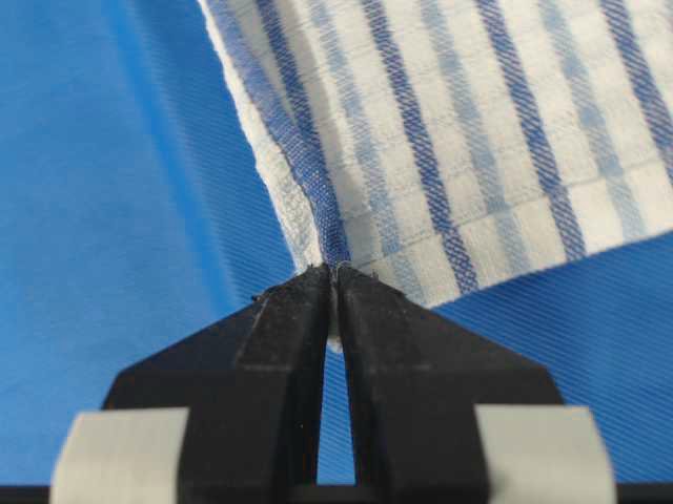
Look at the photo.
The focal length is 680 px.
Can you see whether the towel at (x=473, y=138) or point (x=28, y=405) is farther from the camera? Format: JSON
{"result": "point (x=28, y=405)"}
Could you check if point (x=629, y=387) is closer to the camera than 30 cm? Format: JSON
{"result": true}
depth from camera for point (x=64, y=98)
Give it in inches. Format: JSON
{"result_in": 8.2}
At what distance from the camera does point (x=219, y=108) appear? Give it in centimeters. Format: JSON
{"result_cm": 19.1}
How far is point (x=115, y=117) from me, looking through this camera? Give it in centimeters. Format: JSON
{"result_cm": 20.3}
